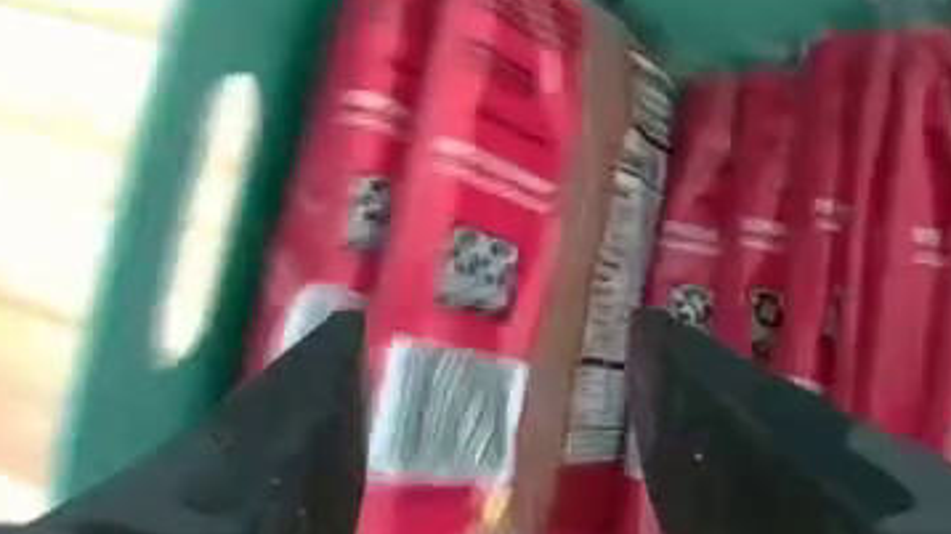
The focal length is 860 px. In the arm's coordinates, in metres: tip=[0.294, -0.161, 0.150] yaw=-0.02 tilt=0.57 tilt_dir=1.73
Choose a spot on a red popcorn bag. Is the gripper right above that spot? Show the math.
Red popcorn bag: at (330, 237)
Going straight down, the gripper lands at: (525, 355)
Gap right in the picture: about -0.040 m
Gap up in the picture: about 0.024 m
Picture right, in the arm's axes = (cos(yaw), sin(yaw)) = (cos(-0.02), sin(-0.02)) = (1.000, -0.020)
Picture up, in the arm's axes = (-sin(yaw), cos(yaw)) = (0.020, 1.000)
Move = gap right * picture right + gap up * picture up = -0.040 * (1.000, -0.020) + 0.024 * (0.020, 1.000) = (-0.040, 0.025) m
Goal = tip + move = (0.294, -0.161) + (-0.040, 0.025) = (0.254, -0.136) m
Length of the move = sqrt((-0.040)^2 + 0.025^2) = 0.047 m
Lined up (within 0.02 m)? 0.047 >= 0.02, so no
